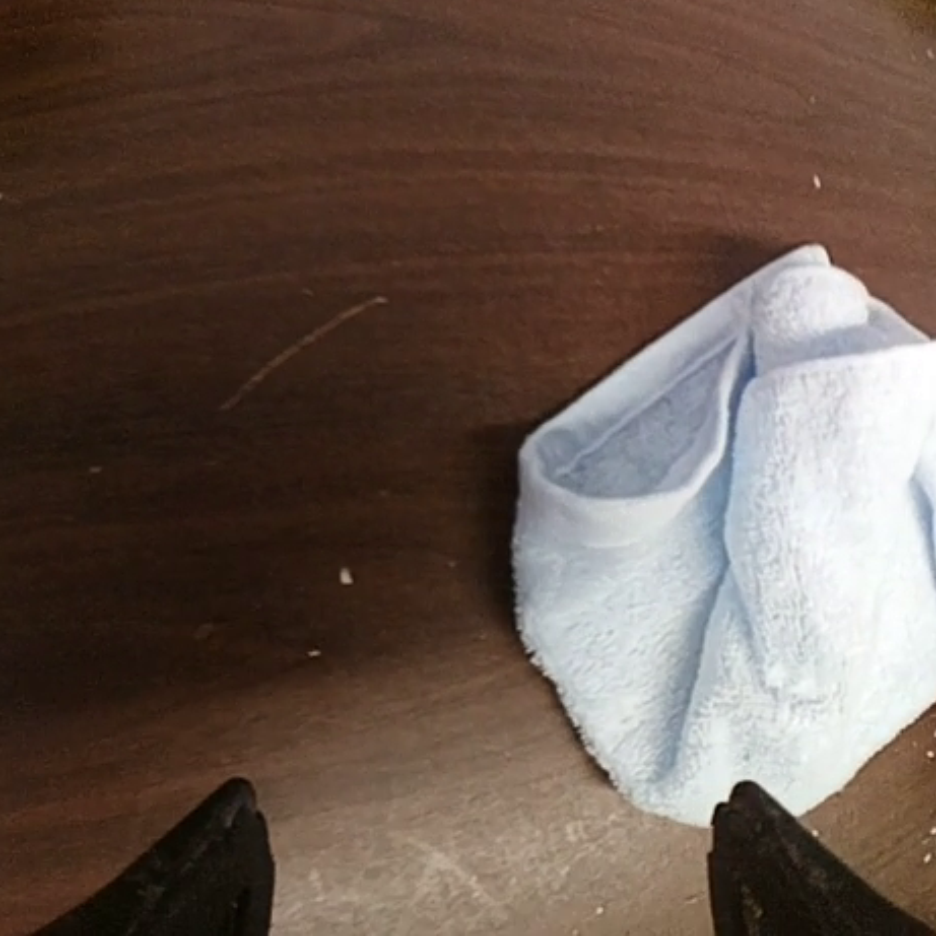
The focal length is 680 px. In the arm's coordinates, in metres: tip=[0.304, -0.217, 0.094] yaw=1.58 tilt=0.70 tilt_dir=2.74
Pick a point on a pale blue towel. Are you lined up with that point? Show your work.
Pale blue towel: pixel (803, 510)
Going straight down, the gripper lands at: (391, 731)
Gap right in the picture ≈ 0.104 m
Gap up in the picture ≈ 0.057 m
Picture right, in the arm's axes = (cos(yaw), sin(yaw)) = (cos(1.58), sin(1.58)) = (-0.009, 1.000)
Picture up, in the arm's axes = (-sin(yaw), cos(yaw)) = (-1.000, -0.009)
Move = gap right · picture right + gap up · picture up = 0.104 · (-0.009, 1.000) + 0.057 · (-1.000, -0.009) = (-0.058, 0.103) m
Goal = tip + move = (0.304, -0.217) + (-0.058, 0.103) = (0.246, -0.114) m
Length of the move = √((-0.058)² + 0.103²) = 0.118 m
Lined up (within 0.02 m)? 0.118 ≥ 0.02, so no
